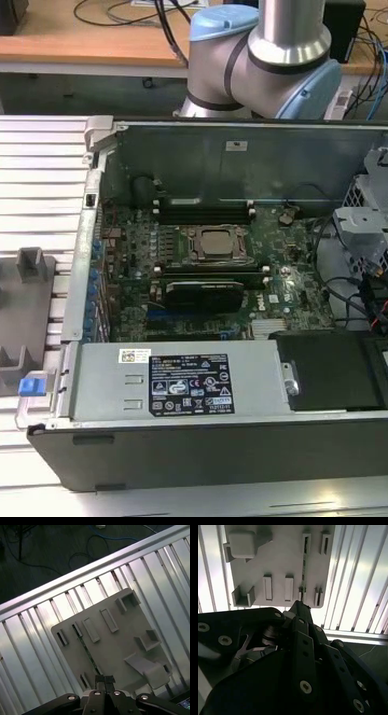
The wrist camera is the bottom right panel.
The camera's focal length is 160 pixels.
### What's the camera depth reading for the point at (385, 703)?
7.9cm

### More than 47cm between the camera and the plate at pixel (278, 561)? Answer yes or no.
no

### What's the camera depth reading for the ram at pixel (303, 564)?
32.1cm

